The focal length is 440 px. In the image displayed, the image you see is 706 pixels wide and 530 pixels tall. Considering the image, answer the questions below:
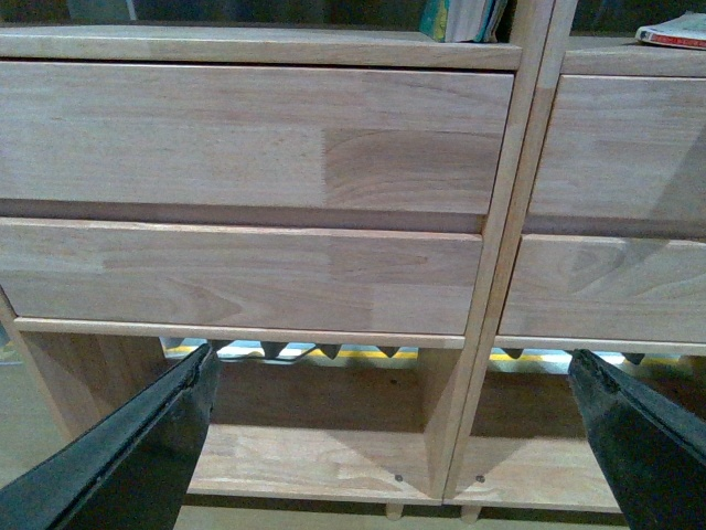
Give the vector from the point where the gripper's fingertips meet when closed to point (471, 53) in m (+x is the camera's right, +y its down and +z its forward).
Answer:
(0.089, -0.200, 0.259)

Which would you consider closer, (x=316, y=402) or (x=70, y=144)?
(x=70, y=144)

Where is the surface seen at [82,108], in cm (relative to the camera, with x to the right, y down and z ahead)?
(-24.4, -14.7, 39.4)

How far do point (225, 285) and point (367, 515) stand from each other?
20.33 inches

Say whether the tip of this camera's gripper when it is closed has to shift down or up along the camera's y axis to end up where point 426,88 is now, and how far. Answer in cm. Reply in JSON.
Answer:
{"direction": "up", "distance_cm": 17.6}

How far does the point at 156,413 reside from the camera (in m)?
0.075

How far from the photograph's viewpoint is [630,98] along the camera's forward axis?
0.374 m

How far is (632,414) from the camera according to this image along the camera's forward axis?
8.1 centimetres

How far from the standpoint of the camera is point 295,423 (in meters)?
0.814

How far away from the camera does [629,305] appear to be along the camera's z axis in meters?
0.488

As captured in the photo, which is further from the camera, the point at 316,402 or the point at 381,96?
the point at 316,402

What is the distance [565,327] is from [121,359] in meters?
0.719

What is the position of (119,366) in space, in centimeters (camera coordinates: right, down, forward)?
(-41.3, 16.8, 77.5)

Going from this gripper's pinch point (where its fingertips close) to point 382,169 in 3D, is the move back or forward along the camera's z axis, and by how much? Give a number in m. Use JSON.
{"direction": "forward", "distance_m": 0.312}

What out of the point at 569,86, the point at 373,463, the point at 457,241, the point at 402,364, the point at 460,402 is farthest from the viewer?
the point at 402,364

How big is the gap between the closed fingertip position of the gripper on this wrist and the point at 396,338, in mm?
424

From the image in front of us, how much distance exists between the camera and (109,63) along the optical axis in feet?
1.233

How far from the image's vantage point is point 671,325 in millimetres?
500

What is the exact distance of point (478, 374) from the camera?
21.61 inches

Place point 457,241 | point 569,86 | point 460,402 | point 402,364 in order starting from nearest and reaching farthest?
point 569,86
point 457,241
point 460,402
point 402,364

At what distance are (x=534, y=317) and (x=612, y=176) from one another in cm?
17.3

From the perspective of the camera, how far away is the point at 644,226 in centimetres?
44.4

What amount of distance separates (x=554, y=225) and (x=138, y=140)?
0.415 metres

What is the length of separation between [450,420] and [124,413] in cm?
58.6

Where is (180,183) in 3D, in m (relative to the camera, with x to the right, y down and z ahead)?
(-0.169, -0.085, 0.430)

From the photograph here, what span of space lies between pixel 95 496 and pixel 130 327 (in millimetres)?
524

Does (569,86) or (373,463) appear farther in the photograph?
(373,463)
